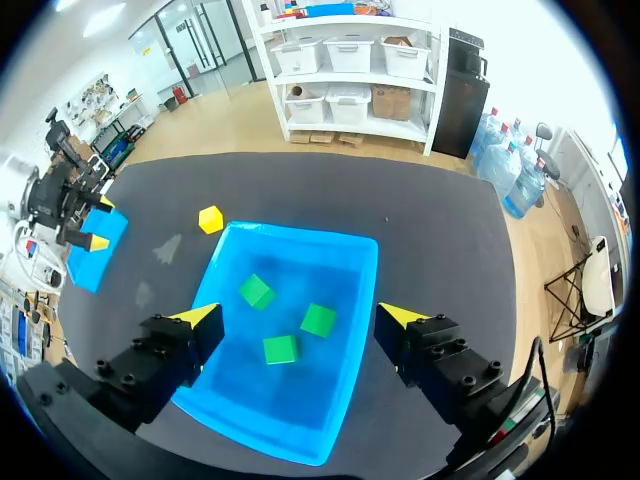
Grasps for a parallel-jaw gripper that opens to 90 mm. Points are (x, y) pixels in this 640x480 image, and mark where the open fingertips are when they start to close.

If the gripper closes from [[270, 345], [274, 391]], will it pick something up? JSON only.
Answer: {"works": false, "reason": "finger_hits_object"}

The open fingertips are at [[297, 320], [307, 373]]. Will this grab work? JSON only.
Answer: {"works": false, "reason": "blocked"}

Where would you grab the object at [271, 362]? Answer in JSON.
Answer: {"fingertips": [[263, 327], [312, 372]]}

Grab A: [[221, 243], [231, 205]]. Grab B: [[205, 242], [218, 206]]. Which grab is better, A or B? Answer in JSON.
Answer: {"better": "B", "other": "slips"}

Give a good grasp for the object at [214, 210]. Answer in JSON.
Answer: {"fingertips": [[204, 239], [222, 209]]}

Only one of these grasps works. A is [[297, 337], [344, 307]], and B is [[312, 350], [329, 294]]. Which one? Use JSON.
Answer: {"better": "B", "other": "blocked"}

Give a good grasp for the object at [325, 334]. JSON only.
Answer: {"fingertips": [[320, 350], [321, 296]]}

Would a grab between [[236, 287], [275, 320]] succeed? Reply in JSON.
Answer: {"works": false, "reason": "blocked"}

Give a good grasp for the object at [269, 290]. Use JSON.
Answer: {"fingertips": [[261, 319], [271, 274]]}

